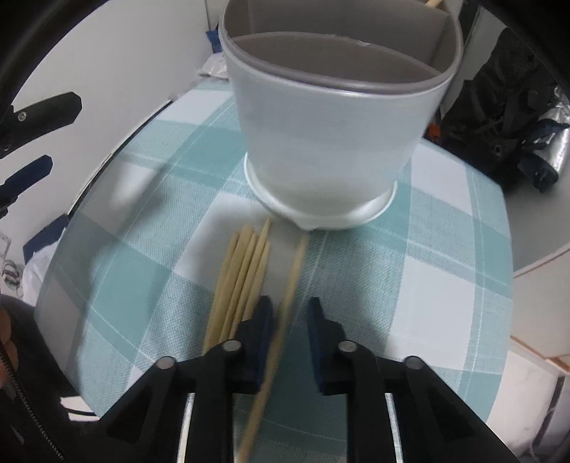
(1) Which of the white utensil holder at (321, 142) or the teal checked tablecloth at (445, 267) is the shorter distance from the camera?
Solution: white utensil holder
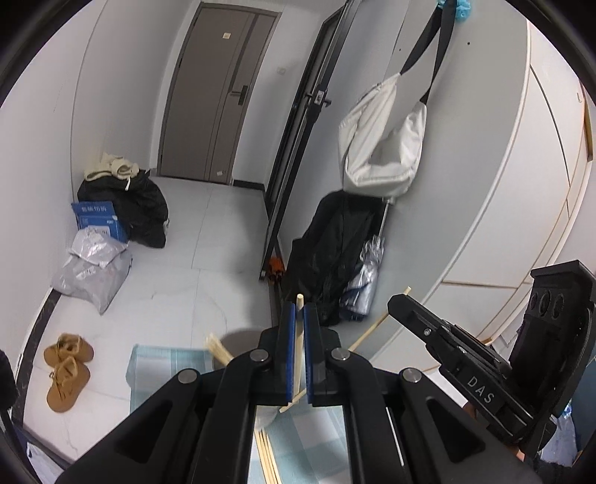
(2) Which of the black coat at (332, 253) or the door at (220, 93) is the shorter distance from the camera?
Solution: black coat
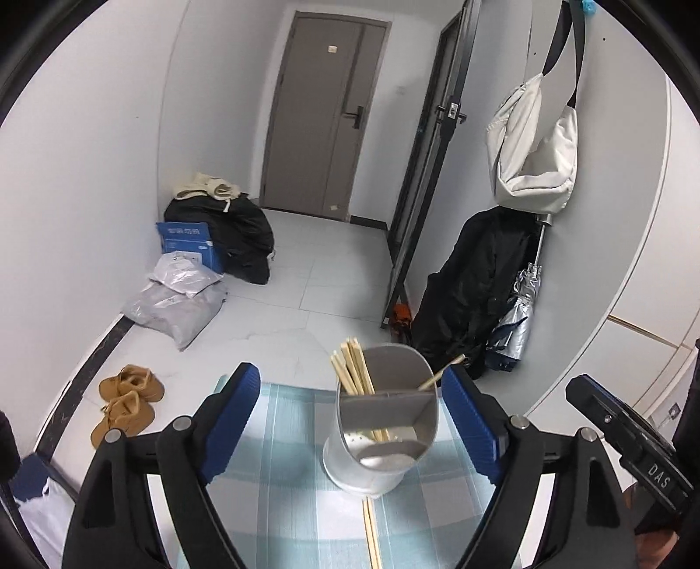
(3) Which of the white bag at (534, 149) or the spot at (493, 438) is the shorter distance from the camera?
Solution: spot at (493, 438)
